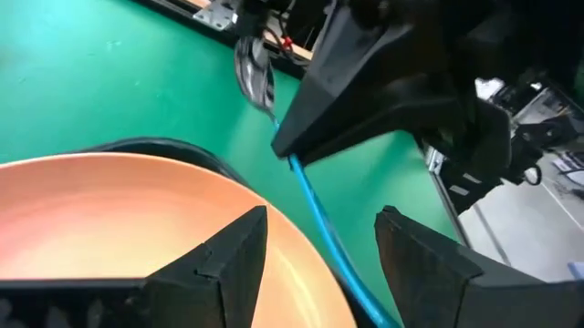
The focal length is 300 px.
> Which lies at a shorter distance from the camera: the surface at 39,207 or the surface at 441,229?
The surface at 39,207
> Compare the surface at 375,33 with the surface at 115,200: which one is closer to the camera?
The surface at 375,33
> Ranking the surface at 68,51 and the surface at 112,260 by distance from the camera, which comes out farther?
The surface at 68,51
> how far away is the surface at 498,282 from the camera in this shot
Approximately 5.6 centimetres
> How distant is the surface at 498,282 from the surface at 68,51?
Approximately 42.2 centimetres
